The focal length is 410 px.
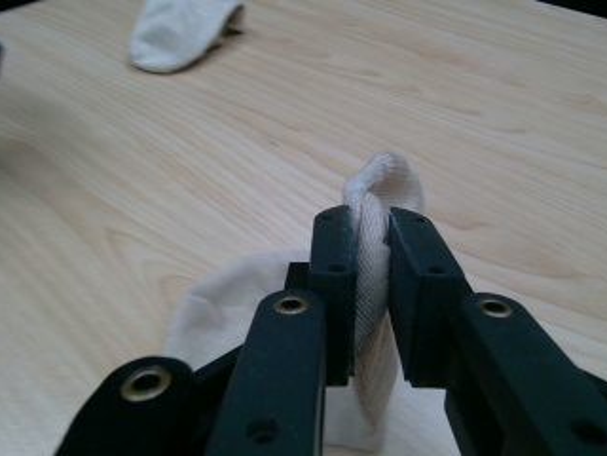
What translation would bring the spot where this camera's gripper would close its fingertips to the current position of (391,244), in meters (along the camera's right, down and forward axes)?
(0.003, -0.003, -0.019)

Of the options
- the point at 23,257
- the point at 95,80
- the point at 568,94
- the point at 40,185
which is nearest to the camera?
the point at 23,257

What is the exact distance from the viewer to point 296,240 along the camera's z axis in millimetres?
212

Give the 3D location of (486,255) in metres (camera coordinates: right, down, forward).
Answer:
(0.092, 0.014, 0.200)

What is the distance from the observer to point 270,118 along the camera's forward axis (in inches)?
11.16

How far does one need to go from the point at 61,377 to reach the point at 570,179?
0.28 m

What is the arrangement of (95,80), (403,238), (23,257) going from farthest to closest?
(95,80), (23,257), (403,238)

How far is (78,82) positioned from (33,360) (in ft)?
0.74

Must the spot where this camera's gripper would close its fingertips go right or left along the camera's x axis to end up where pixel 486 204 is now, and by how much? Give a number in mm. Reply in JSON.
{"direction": "right", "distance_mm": 85}

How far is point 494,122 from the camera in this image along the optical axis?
0.895 feet

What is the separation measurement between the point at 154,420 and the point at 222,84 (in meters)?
0.30

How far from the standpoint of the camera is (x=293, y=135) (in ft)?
0.89

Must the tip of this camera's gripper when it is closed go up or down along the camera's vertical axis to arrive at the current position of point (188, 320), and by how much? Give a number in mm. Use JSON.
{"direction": "down", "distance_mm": 33}

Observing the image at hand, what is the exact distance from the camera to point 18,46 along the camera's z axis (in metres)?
0.36

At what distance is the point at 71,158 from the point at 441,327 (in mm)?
259

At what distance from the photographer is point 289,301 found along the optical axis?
73 millimetres

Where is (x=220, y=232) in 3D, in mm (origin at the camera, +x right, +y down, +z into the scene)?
(-42, 2, 218)

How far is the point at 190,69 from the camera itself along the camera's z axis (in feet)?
1.08

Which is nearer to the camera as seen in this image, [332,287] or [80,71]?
[332,287]

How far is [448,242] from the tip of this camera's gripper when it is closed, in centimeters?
11.1

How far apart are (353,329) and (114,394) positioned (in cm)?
4.1

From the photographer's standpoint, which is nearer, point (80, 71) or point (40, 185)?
point (40, 185)

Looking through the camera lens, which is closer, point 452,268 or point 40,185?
point 452,268

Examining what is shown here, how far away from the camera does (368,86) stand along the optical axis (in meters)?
0.31

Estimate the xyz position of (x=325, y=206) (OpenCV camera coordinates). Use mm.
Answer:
(13, -12, 227)

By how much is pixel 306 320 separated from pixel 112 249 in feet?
0.57

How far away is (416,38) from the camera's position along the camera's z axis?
35.9 cm
